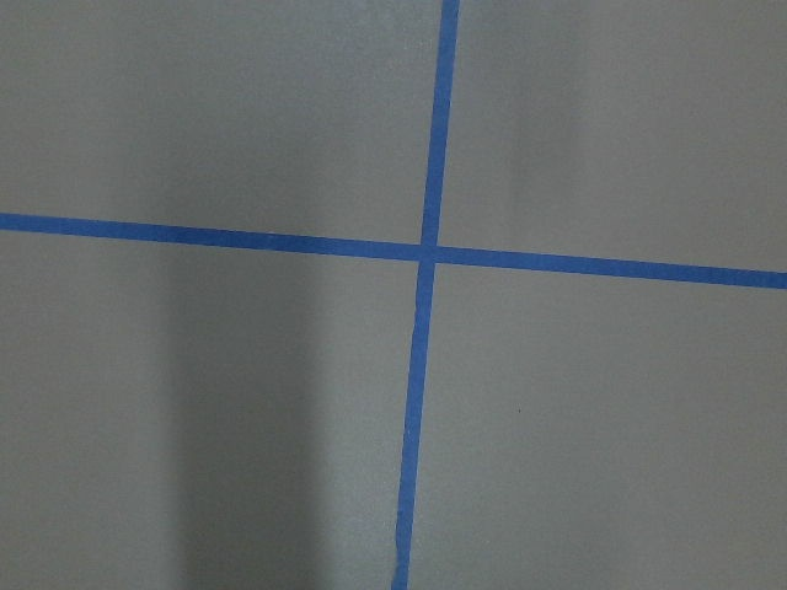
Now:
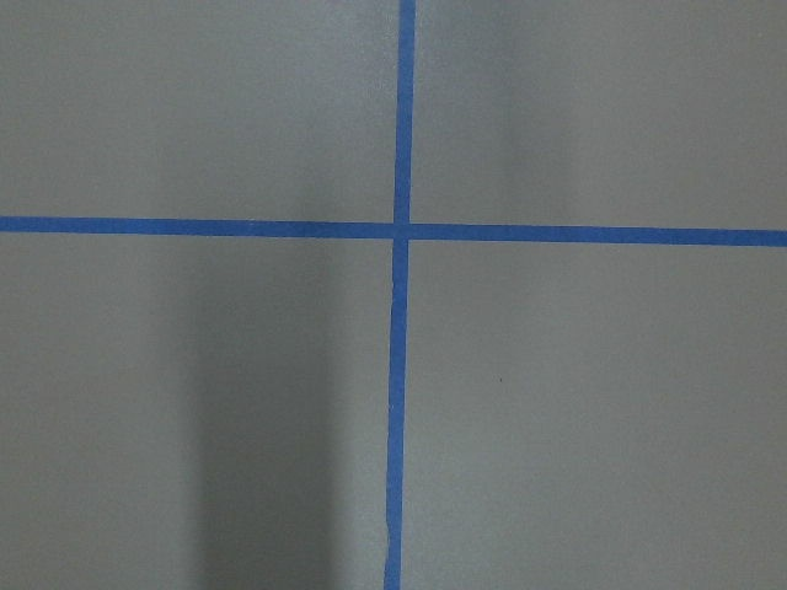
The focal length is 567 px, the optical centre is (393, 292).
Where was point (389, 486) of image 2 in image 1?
[400, 508]
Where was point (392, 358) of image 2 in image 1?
[411, 383]
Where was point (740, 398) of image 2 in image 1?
[754, 440]
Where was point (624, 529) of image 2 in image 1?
[627, 558]
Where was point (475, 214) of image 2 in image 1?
[505, 240]
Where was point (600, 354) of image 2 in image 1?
[621, 390]
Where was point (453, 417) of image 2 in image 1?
[468, 445]
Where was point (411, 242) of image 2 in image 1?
[438, 266]
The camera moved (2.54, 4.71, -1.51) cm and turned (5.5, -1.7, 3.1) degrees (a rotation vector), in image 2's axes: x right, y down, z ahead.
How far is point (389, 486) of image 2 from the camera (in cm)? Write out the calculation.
Match in image 1: (400, 508)
Lens distortion: small
Without the rotation = (400, 508) rotated by (-5.5, 1.7, -3.1) degrees = (431, 572)
Parallax in y = 572 - 486 = 86 px
Pixels from centre = 572 - 292 = 280 px
Depth = (focal length * move down - pixels from centre * move ahead) / parallax = (567 * 4.71 - 280 * (-1.51)) / 86 = (2670.57 - (-422.8)) / 86 = 3093.37 / 86 = 36.0 cm
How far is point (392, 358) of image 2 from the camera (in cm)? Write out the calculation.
Match in image 1: (411, 383)
Lens distortion: small
Without the rotation = (411, 383) rotated by (-5.5, 1.7, -3.1) degrees = (435, 438)
Parallax in y = 438 - 358 = 80 px
Pixels from centre = 438 - 292 = 146 px
Depth = (focal length * move down - pixels from centre * move ahead) / parallax = (567 * 4.71 - 146 * (-1.51)) / 80 = (2670.57 - (-220.46)) / 80 = 2891.03 / 80 = 36.1 cm
